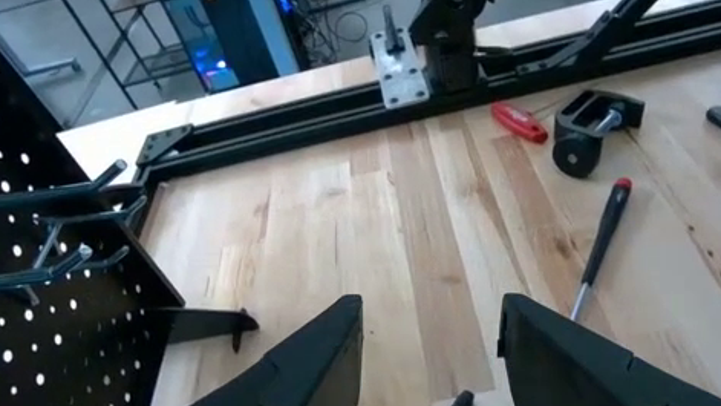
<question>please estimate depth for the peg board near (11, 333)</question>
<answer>26.9 cm, roughly.</answer>
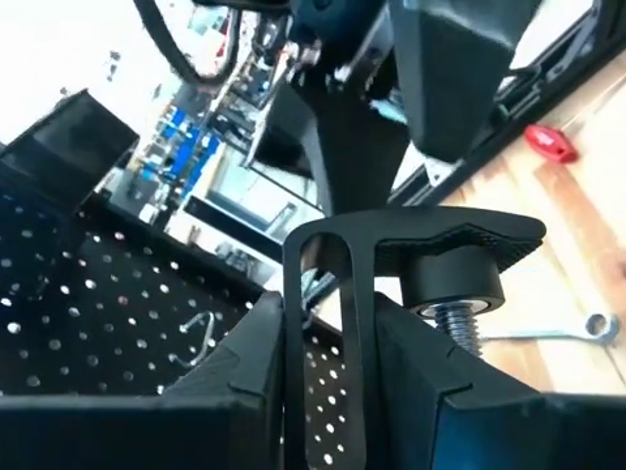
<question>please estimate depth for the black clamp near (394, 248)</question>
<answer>10.1 cm, roughly.</answer>
